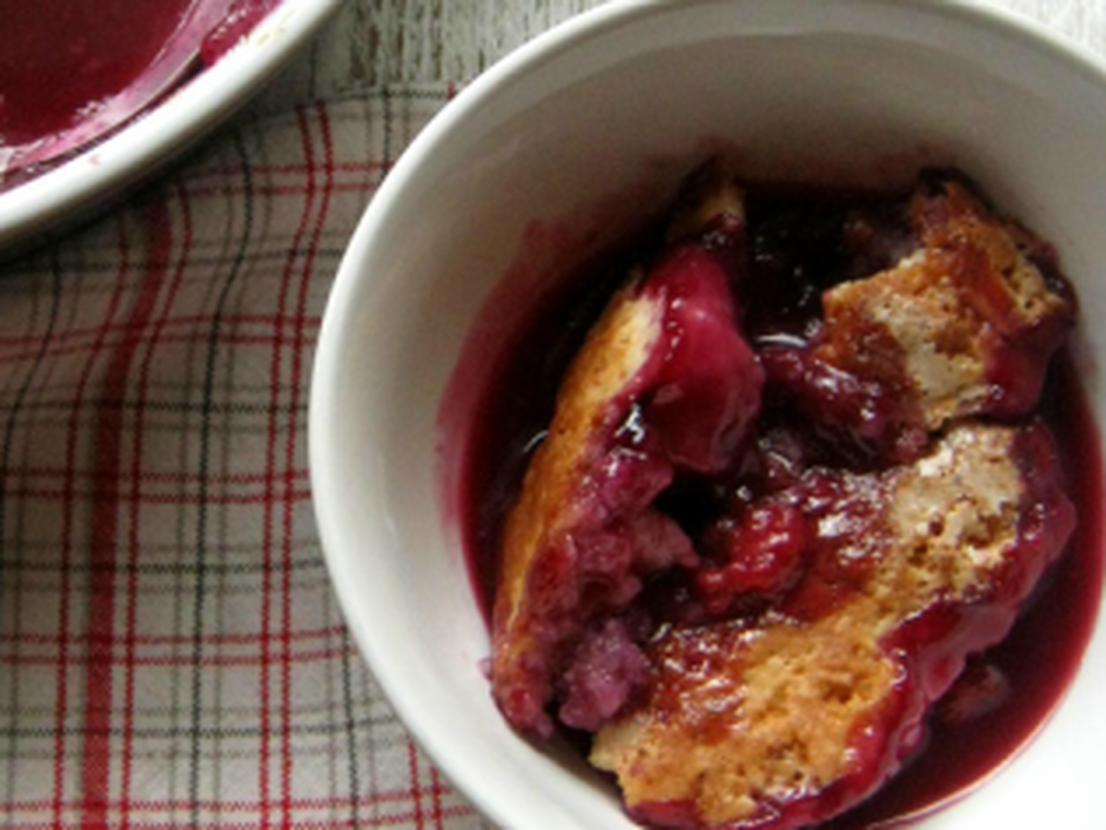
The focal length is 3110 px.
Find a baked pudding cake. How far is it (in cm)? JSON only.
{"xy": [789, 502], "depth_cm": 48.9}
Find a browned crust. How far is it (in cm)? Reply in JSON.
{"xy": [824, 653], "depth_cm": 47.9}
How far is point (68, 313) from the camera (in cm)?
55.0
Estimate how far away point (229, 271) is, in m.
0.553
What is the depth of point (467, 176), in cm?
48.8
